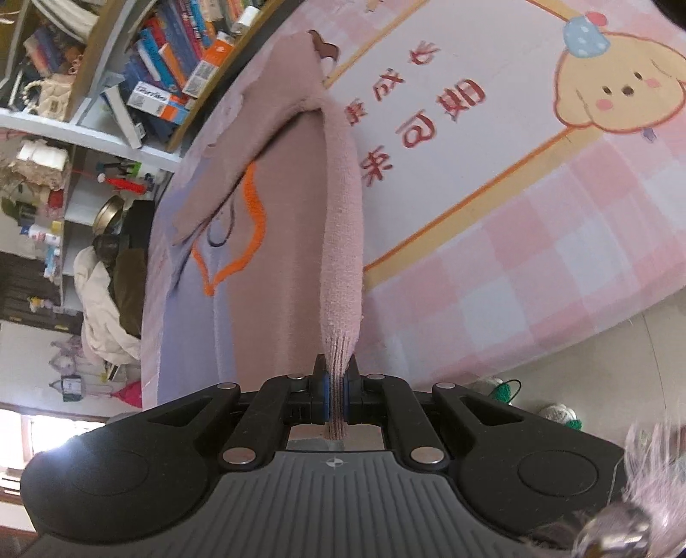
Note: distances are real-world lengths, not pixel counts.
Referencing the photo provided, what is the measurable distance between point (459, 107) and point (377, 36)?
0.142 m

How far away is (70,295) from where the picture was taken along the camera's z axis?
117.5cm

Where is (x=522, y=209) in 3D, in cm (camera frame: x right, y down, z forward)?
(8.6, -3.5, 12.5)

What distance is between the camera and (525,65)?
12.3 cm

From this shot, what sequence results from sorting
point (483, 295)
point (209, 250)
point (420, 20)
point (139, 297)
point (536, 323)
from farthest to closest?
point (139, 297)
point (209, 250)
point (420, 20)
point (483, 295)
point (536, 323)

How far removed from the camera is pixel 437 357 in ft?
0.478

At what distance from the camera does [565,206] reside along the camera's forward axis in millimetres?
109

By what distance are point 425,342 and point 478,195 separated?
0.077m

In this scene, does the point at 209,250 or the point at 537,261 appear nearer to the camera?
the point at 537,261

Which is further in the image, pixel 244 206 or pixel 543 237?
pixel 244 206

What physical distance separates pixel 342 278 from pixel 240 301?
0.132 m

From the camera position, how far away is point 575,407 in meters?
0.095

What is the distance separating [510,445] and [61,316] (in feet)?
9.138

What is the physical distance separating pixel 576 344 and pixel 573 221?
51 millimetres

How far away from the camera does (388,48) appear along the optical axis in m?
0.207

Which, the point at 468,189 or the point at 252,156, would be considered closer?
the point at 468,189

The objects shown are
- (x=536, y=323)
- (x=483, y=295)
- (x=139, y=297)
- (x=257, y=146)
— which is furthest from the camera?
(x=139, y=297)

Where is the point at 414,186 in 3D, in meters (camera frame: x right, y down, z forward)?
(0.046, -0.057, 0.171)

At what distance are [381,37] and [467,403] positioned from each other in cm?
28.6

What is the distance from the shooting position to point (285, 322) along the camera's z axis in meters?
0.198

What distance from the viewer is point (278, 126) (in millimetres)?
272

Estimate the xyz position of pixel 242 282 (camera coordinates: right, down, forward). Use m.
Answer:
(-0.074, -0.004, 0.255)

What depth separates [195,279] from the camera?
354 millimetres
